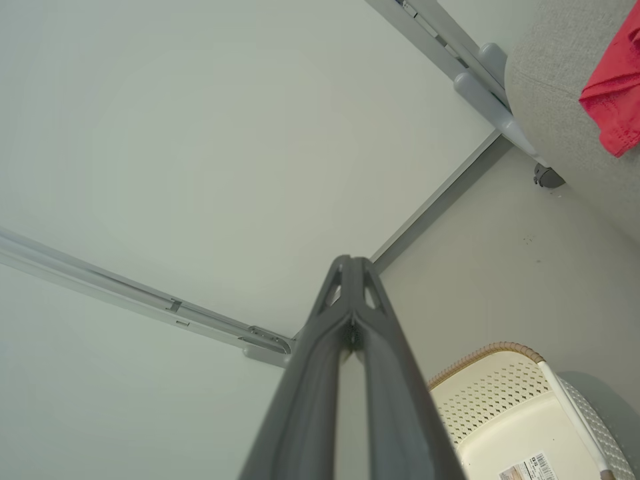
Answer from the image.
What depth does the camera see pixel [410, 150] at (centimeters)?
approx. 75.9 centimeters
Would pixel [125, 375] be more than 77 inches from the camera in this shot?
no
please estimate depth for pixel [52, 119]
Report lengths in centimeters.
approx. 72.9 centimeters
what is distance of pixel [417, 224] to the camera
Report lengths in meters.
approx. 0.957 meters
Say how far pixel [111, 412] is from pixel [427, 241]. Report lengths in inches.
approx. 34.1 inches
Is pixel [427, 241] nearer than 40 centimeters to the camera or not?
no
